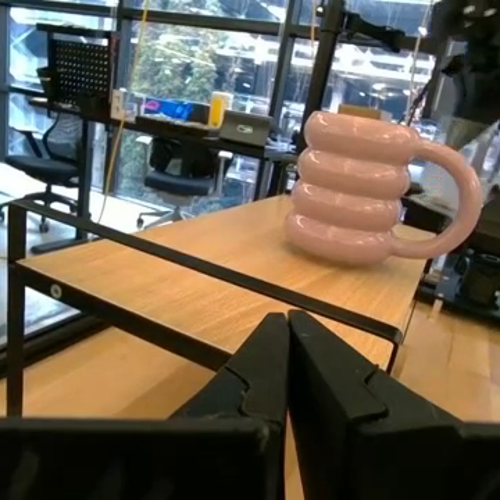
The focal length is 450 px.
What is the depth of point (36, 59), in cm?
327.9
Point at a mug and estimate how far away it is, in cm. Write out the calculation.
Location: (350, 188)
Opposite edges: (301, 180), (478, 215)
Size in the image = sqrt((478 - 301)^2 + (215 - 180)^2) = 180 px
Real size ≈ 12.3 cm
Depth = focal length * real size / size in the image = 450 * 12.3 / 180 = 30.8 cm
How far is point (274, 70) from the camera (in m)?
3.007
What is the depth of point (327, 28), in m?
1.010
